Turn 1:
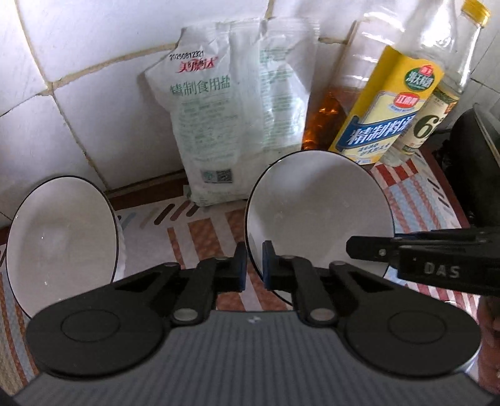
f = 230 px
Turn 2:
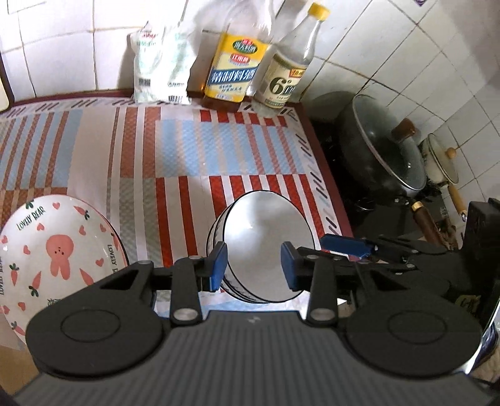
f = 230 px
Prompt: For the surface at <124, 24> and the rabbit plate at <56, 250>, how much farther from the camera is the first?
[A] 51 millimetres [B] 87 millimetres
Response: A

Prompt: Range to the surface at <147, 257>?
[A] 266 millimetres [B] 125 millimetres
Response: A

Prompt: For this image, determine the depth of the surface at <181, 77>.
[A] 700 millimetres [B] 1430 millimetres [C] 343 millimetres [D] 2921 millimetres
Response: C

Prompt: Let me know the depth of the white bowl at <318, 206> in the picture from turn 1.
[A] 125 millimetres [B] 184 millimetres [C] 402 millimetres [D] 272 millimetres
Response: B

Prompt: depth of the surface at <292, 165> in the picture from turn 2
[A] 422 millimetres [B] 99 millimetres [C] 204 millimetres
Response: A

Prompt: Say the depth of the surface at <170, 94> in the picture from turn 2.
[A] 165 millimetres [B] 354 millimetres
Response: B

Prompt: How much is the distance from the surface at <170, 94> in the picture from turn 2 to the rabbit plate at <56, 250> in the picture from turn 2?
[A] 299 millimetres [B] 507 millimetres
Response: A

